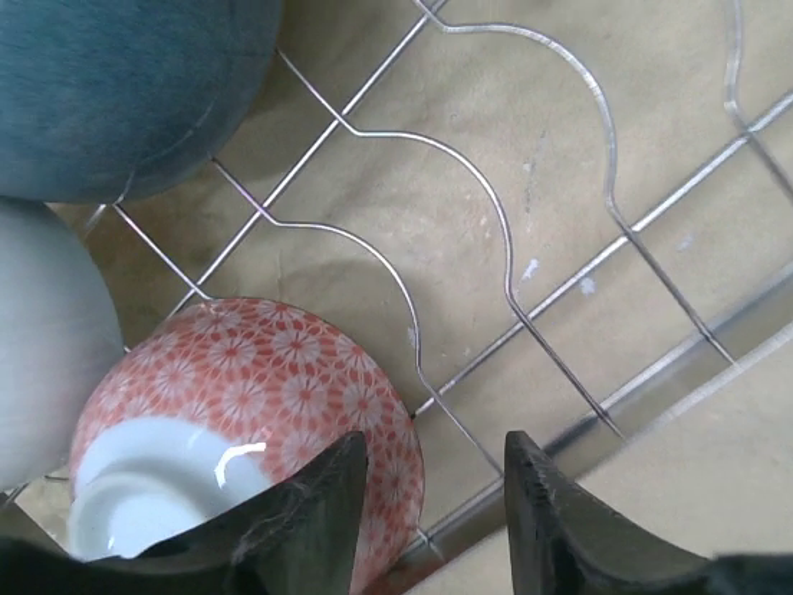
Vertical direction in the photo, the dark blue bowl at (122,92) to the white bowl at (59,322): down.
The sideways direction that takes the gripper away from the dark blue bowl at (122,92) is right.
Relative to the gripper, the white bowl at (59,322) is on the left.
